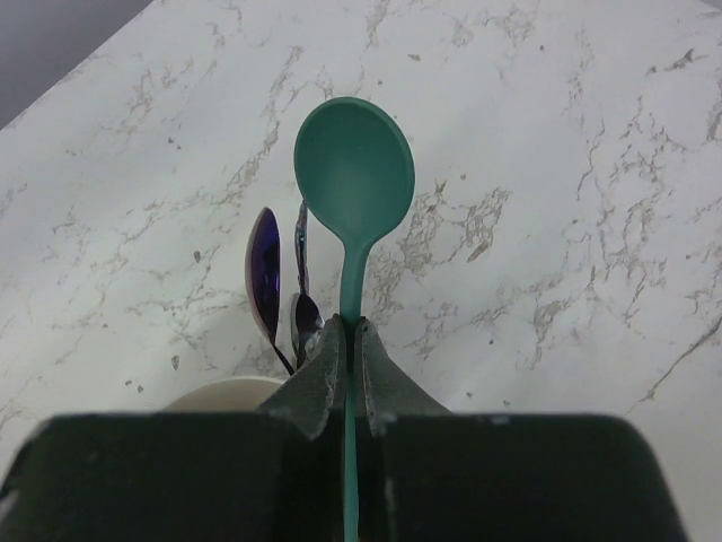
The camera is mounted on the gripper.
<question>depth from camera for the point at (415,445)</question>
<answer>~3.3 cm</answer>
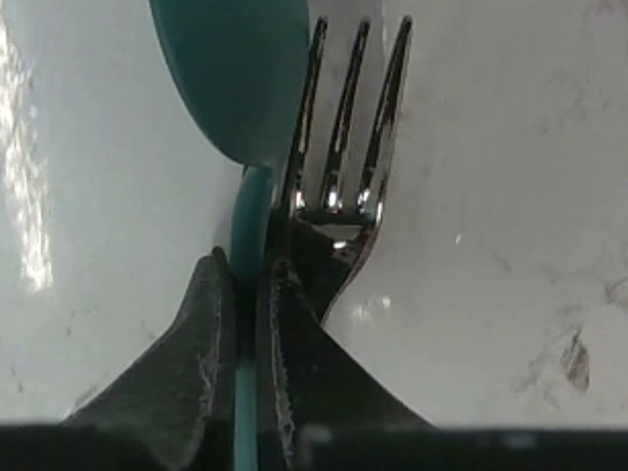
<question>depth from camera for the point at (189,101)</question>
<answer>~11.0 cm</answer>
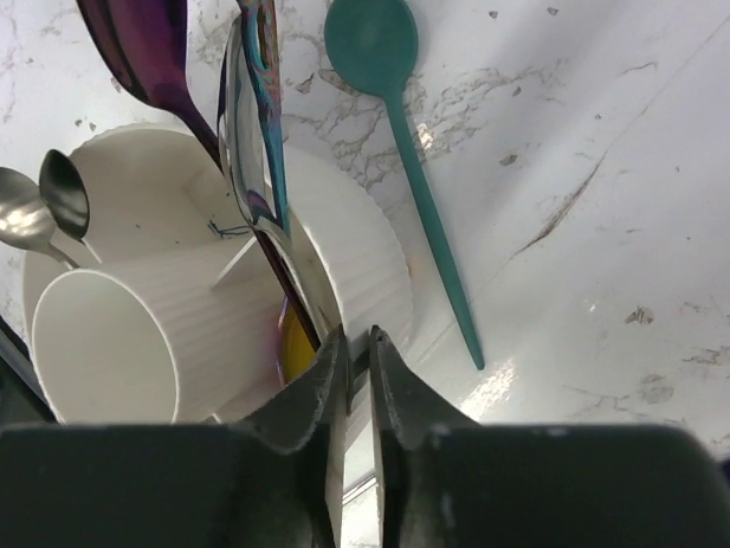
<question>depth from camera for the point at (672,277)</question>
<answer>~18.3 cm</answer>
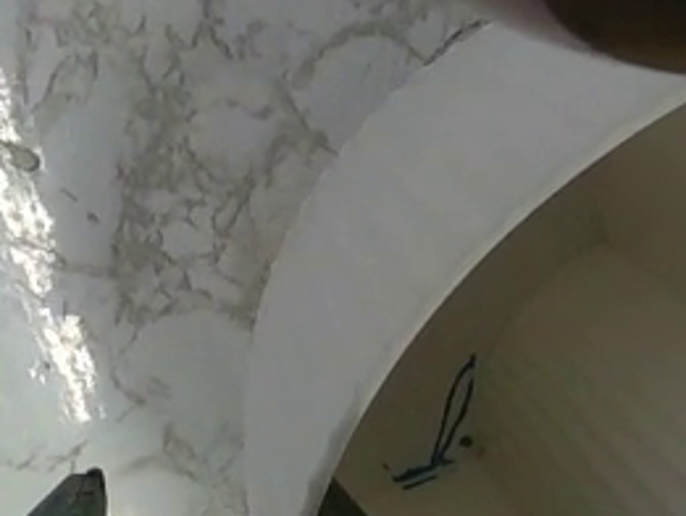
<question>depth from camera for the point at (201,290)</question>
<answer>~20.0 cm</answer>
